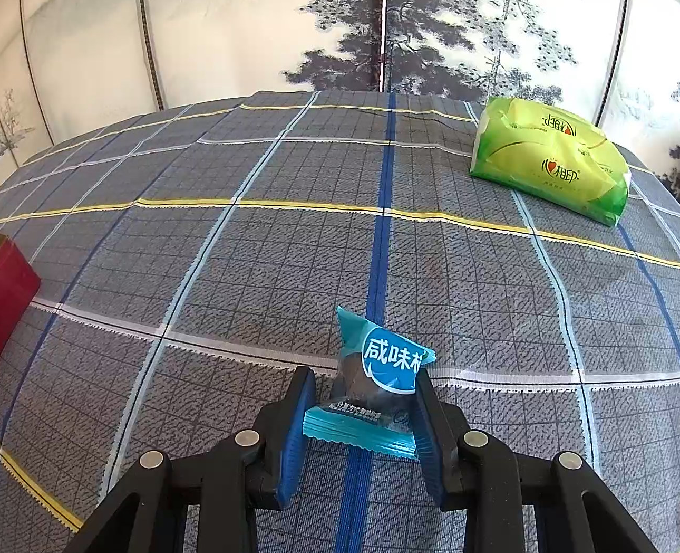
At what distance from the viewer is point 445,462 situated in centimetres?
6.7

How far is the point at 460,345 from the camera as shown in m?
0.134

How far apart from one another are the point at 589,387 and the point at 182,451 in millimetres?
184

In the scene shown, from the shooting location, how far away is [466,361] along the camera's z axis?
0.129 metres

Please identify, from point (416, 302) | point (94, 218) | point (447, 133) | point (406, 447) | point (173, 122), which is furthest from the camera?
point (173, 122)

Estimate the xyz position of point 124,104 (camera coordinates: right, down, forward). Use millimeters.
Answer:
(-532, -425, 580)

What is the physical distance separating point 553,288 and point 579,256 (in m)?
0.049

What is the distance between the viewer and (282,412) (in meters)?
0.089

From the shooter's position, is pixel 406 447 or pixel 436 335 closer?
pixel 406 447

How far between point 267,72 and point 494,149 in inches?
19.75

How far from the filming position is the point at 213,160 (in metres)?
0.272

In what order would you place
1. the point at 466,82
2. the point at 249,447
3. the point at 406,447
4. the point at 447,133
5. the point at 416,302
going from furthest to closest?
the point at 466,82 > the point at 447,133 > the point at 416,302 > the point at 406,447 > the point at 249,447

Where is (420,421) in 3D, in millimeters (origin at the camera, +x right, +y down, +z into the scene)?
(24, 44, 89)

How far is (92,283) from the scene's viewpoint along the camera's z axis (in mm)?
172

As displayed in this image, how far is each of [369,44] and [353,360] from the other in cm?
55.5

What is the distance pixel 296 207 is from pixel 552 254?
170mm

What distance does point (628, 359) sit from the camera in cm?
12.0

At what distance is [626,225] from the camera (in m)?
0.201

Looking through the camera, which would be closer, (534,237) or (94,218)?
(534,237)

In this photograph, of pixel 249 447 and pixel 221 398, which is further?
pixel 221 398

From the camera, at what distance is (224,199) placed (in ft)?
0.724

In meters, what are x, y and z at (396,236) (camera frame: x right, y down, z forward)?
(0.033, -0.023, 0.186)

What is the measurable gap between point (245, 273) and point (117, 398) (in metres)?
0.095
